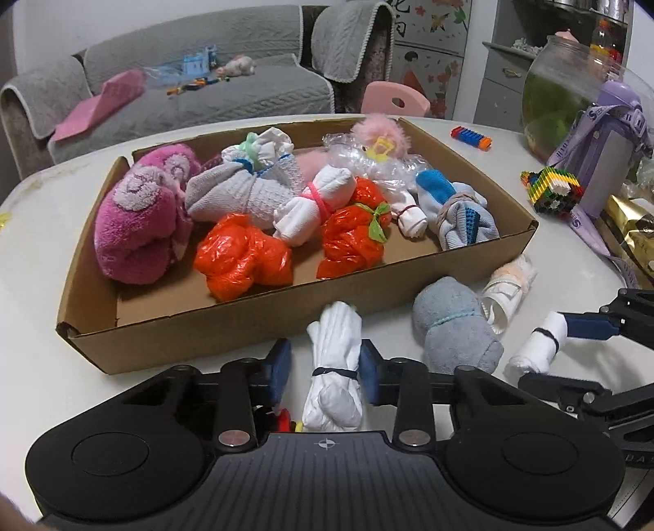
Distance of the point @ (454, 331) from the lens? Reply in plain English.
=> Approximately 5.7 inches.
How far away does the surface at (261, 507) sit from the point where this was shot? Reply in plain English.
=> I'd estimate 1.5 inches.
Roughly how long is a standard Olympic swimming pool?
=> An Olympic swimming pool is 50 metres long.
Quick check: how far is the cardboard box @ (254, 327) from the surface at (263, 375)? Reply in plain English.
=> I'd say 2.0 inches.
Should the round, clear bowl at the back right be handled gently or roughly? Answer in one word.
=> Gently
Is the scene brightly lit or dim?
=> The scene is brightly lit.
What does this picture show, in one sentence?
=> A black gripper faces a white table holding a shallow cardboard box of bundled socks, fabric and plastic bags, with more bundles around it and a grey sofa behind.
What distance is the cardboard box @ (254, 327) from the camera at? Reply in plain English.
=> Maybe 6.1 inches.
